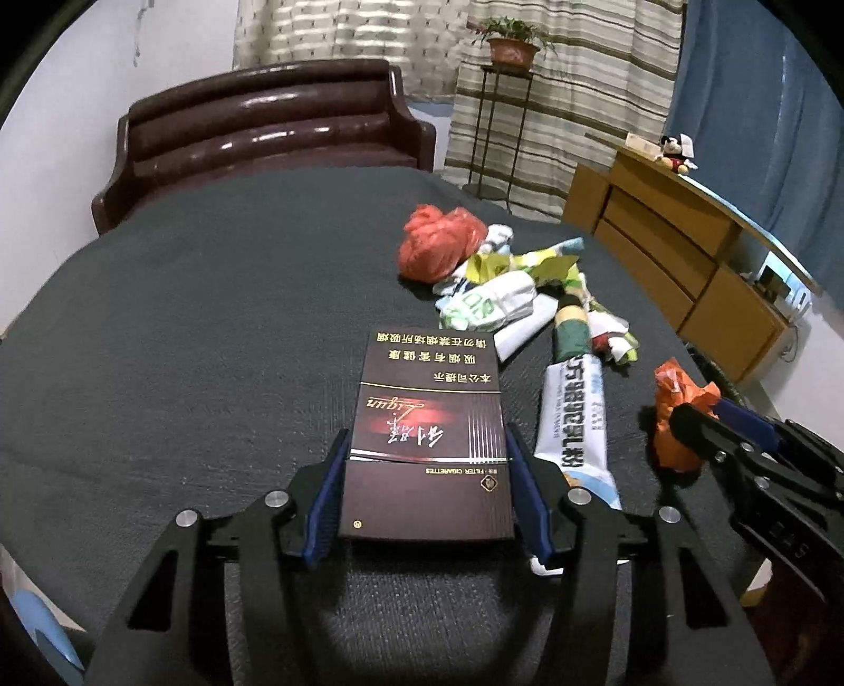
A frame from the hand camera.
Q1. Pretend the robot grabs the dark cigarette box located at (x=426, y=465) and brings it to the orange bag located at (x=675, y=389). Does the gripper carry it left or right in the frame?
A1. Right

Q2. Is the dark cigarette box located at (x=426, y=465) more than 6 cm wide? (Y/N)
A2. N

